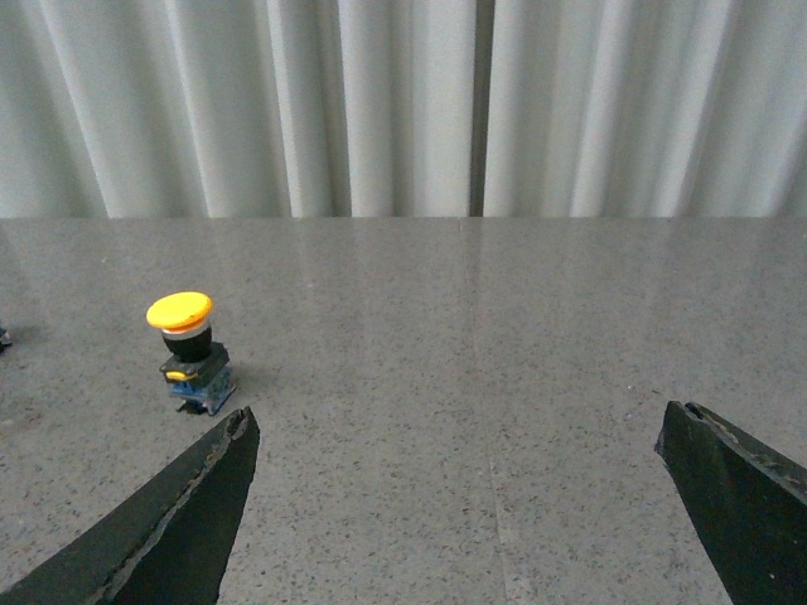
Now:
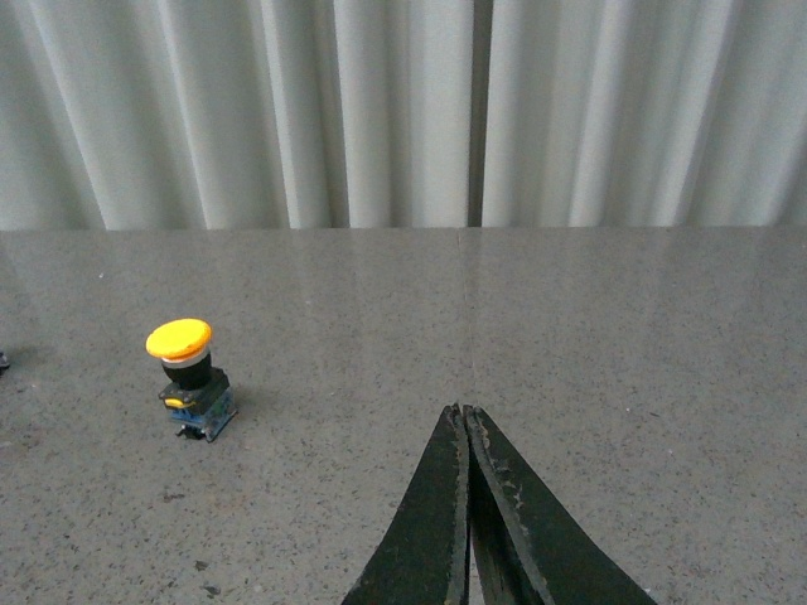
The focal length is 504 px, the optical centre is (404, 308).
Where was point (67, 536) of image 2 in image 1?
[69, 502]
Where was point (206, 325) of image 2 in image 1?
[207, 298]
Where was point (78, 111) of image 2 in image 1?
[83, 98]
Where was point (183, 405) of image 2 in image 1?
[185, 377]
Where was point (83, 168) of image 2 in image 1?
[87, 156]
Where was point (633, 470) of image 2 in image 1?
[635, 444]
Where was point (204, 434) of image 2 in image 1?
[206, 408]
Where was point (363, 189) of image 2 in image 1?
[365, 179]
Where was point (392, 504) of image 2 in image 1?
[394, 474]
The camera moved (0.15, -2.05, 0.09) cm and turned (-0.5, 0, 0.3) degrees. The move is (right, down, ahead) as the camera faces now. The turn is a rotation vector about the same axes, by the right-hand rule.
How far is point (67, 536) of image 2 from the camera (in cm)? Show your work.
Match in image 1: (69, 502)
Lens distortion: small
With the camera's turn undone = (69, 502) rotated by (0.5, 0, -0.3) degrees = (71, 499)
Disparity in y = 499 − 536 = -37 px
Pixels from centre = 499 − 308 = 191 px
Depth = (focal length × move down − pixels from centre × move ahead) ÷ disparity = (504 × (-2.05) − 191 × 0.09) ÷ (-37) = (-1033.2 − 17.19) ÷ (-37) = -1050.39 ÷ (-37) = 28.4 cm
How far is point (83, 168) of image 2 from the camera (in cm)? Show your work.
Match in image 1: (87, 156)
Lens distortion: small
With the camera's turn undone = (87, 156) rotated by (0.5, 0, -0.3) degrees = (85, 153)
Disparity in y = 153 − 168 = -15 px
Pixels from centre = 153 − 308 = -155 px
Depth = (focal length × move down − pixels from centre × move ahead) ÷ disparity = (504 × (-2.05) − (-155) × 0.09) ÷ (-15) = (-1033.2 − (-13.95)) ÷ (-15) = -1019.25 ÷ (-15) = 68.0 cm
